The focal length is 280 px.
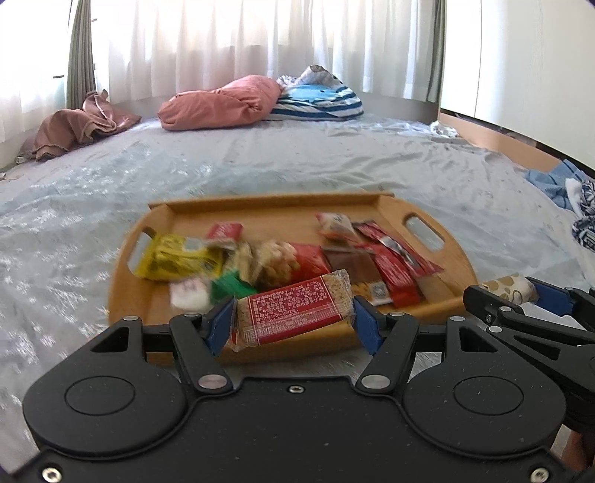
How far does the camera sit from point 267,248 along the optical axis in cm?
24.3

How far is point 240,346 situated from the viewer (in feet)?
0.431

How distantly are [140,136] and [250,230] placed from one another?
0.889 meters

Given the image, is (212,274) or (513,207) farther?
(513,207)

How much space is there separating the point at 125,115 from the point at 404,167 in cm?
143.9

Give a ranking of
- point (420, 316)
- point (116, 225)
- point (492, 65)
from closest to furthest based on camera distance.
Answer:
point (420, 316) → point (116, 225) → point (492, 65)

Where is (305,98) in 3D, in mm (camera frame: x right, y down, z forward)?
(43, -651, 1217)

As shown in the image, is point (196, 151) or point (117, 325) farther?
point (196, 151)

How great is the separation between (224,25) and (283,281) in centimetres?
164.9

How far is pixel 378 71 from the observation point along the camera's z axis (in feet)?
4.785

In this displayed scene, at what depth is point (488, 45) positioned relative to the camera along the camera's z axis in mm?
855

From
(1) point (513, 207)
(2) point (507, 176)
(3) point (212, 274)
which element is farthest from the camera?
(2) point (507, 176)

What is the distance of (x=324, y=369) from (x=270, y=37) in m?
1.682

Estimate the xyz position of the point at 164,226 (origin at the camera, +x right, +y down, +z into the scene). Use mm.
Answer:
(-165, -10, 322)

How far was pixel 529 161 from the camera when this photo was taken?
0.830 meters

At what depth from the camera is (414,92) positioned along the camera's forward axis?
1.533 metres

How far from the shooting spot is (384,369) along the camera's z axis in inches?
2.55

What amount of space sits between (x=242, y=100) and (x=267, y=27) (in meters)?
0.724

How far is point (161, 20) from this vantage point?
1123 millimetres

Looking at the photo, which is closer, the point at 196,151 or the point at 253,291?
the point at 253,291

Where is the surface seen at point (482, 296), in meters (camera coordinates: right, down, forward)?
(0.125, 0.042, 0.153)

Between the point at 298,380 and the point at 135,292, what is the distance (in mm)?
209

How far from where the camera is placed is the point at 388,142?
2.921ft
